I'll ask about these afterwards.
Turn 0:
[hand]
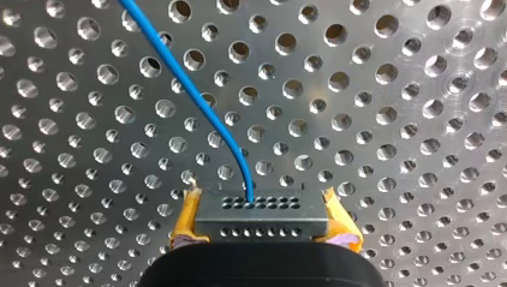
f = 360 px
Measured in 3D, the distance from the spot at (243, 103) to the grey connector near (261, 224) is 7cm.
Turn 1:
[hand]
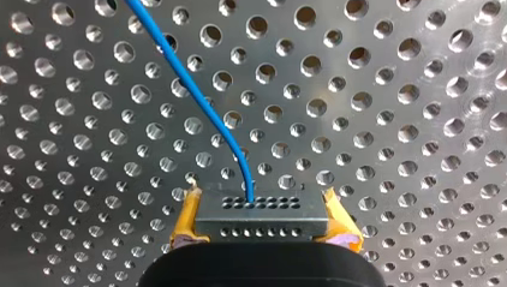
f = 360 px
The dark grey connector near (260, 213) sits 11cm from the camera.
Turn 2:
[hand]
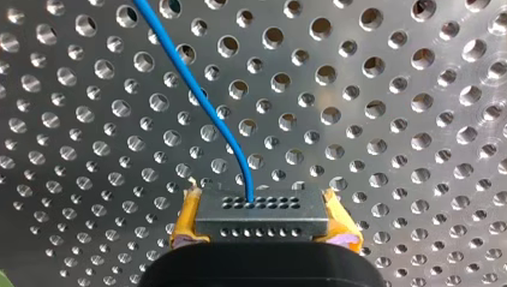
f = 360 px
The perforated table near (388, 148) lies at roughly 18cm from the camera.
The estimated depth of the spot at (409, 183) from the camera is 19cm.
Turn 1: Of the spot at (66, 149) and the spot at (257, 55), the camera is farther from the spot at (66, 149).
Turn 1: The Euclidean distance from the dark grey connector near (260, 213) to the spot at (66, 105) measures 12cm.
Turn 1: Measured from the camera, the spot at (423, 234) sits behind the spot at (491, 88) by 4cm.
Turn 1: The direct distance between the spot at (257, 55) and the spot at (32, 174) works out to 14cm.
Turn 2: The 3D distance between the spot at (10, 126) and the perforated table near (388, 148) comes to 20cm.
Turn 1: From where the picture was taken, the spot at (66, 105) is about 18cm away.
